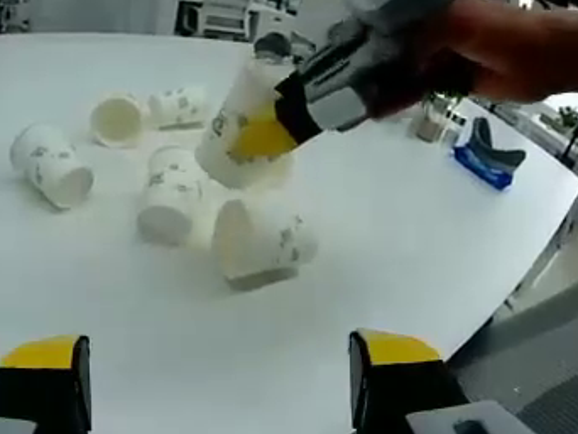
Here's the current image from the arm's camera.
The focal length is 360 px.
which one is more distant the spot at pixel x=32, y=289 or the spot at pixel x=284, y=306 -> The spot at pixel x=284, y=306
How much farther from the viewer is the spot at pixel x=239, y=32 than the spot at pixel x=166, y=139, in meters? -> 2.289 metres
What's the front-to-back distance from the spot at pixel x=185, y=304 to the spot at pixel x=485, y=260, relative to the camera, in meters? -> 0.210 metres
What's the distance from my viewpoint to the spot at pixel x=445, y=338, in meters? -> 0.361 metres
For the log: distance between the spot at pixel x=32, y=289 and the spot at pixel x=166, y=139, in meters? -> 0.320 metres
